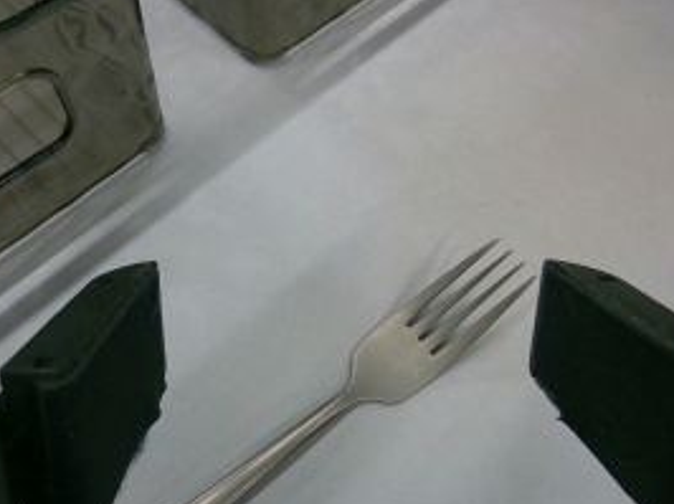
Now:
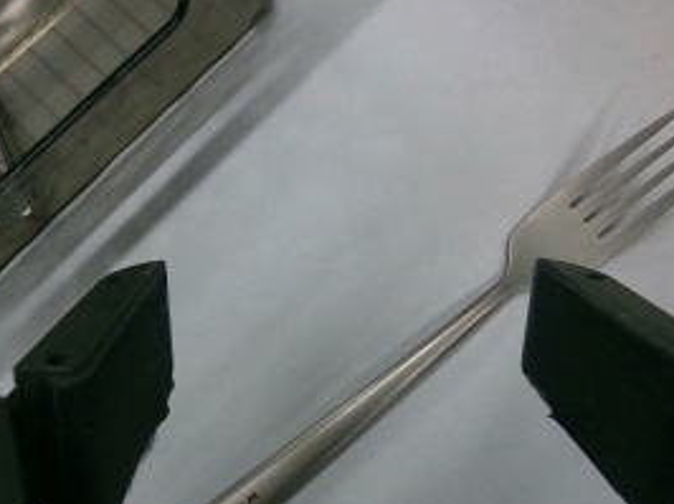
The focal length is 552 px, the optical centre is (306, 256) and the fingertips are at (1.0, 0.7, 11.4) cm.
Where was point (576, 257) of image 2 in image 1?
[411, 370]
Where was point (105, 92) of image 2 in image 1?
out of view
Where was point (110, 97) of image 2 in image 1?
out of view
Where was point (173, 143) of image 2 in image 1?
[53, 248]
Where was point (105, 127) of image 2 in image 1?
out of view
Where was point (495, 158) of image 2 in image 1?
[346, 279]
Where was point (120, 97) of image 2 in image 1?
[7, 200]
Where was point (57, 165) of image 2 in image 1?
out of view
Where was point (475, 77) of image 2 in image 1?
[333, 209]
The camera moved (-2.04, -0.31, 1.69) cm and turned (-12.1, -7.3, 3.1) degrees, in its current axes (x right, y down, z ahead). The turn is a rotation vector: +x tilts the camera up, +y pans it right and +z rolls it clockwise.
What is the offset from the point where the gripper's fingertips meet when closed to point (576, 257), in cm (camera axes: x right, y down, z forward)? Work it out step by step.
Same point in image 1: (411, 370)
Lens distortion: small
Without the rotation = (411, 370) rotated by (12.1, 7.3, -3.1) degrees = (486, 246)
Shift in x = 486 - 576 = -90 px
Pixels from centre = 486 - 306 = 180 px
Depth = (focal length * move right - pixels from centre * move ahead) / shift = (552 * (-2.04) - 180 * 1.69) / (-90) = (-1126.08 - 304.2) / (-90) = -1430.28 / (-90) = 15.9 cm
Right of the camera = (x - centre x) * depth / focal length = (576 - 306) * 15.9 / 552 = 7.8 cm
Down from the camera = (y - centre y) * depth / focal length = (257 - 256) * 15.9 / 552 = 0.0 cm
Offset = (right, down, depth) - fingertips = (7.8, 0.0, 15.9) - (1.0, 0.7, 11.4) = (6.8, -0.7, 4.5) cm
If I closed now, would that point be between the fingertips? no
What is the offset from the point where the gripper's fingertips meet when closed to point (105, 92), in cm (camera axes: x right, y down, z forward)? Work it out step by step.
Same point in image 1: out of view, so can't triangulate
Estimated depth: about 14.5 cm
Right of the camera = (x - centre x) * depth / focal length = (105 - 306) * 14.5 / 552 = -5.3 cm
Down from the camera = (y - centre y) * depth / focal length = (92 - 256) * 14.5 / 552 = -4.3 cm
Offset = (right, down, depth) - fingertips = (-5.3, -4.3, 14.5) - (1.0, 0.7, 11.4) = (-6.3, -5.0, 3.1) cm
If I closed now, would that point be between the fingertips? no
